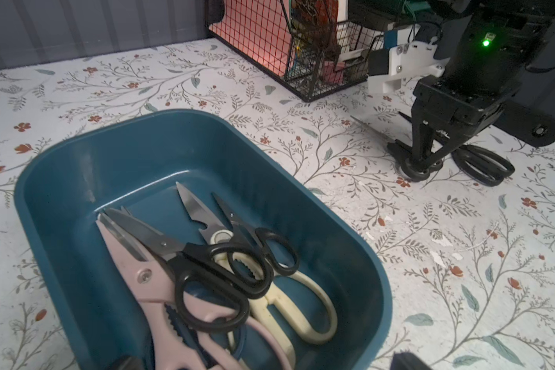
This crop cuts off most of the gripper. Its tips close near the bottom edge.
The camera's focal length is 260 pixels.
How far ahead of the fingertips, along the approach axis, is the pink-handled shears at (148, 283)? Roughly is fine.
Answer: Around 0.09 metres to go.
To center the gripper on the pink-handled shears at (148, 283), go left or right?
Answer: Going by the photo, left.
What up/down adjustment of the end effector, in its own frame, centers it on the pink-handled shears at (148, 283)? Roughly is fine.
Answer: You'd move 0.04 metres down.
